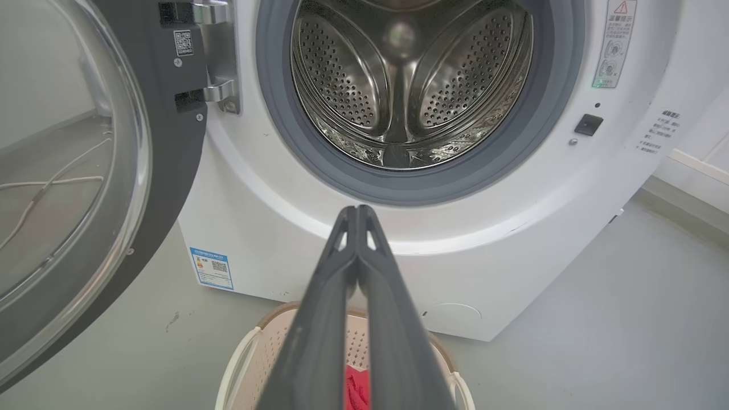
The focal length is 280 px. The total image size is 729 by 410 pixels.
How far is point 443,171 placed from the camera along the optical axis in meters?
0.41

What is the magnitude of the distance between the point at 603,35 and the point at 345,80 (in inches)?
20.57

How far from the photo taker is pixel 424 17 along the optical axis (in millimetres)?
582

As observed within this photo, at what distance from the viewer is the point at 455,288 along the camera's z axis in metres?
0.48

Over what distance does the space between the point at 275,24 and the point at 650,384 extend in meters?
0.98

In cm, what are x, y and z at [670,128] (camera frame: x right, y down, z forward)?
(32.8, -7.5, 28.2)

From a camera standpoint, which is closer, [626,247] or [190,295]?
[190,295]

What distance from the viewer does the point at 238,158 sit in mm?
383

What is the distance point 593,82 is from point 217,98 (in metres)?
0.40

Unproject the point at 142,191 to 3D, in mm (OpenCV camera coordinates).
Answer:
(-149, -5, 186)

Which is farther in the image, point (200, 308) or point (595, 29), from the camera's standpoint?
point (200, 308)

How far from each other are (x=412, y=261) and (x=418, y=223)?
2.55 inches

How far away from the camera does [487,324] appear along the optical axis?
54.1 cm

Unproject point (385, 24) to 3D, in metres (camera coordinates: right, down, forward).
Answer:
(0.047, -0.374, 0.595)

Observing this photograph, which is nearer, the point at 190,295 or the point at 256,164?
the point at 256,164

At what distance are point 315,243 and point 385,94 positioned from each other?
1.392 ft

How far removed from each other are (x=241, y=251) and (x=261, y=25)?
0.35 meters

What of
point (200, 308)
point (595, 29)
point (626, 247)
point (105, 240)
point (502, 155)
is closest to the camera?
point (105, 240)

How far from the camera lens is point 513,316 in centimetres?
51.5

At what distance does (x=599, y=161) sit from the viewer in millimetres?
321

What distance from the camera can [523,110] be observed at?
333 mm

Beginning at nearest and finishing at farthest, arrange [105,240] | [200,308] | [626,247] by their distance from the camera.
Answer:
1. [105,240]
2. [200,308]
3. [626,247]

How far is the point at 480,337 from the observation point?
22.61 inches
